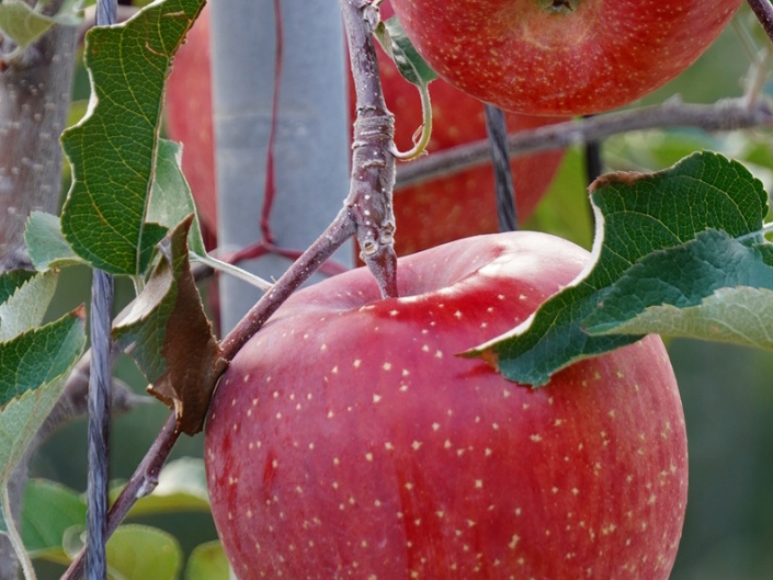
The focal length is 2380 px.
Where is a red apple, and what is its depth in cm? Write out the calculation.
Location: (447, 479)
Edges: (215, 408), (674, 555)
Size in the image = √((674 - 215)² + (555 - 408)²) = 482 px
Actual size ≈ 8.4 cm
Depth = focal length × actual size / size in the image = 2380 × 8.4 / 482 = 41.5 cm
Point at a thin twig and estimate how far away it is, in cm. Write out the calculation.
Location: (592, 135)
Edges: (399, 166), (769, 106)
Size in the image = √((769 - 399)² + (166 - 106)²) = 375 px
Actual size ≈ 9.6 cm
Depth = focal length × actual size / size in the image = 2380 × 9.6 / 375 = 60.9 cm
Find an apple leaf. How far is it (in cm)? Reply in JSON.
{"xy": [713, 284], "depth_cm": 38.9}
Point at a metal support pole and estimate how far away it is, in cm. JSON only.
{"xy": [308, 201], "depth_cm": 54.2}
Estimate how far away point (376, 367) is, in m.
0.409
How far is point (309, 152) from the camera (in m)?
0.543
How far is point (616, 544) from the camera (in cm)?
41.8
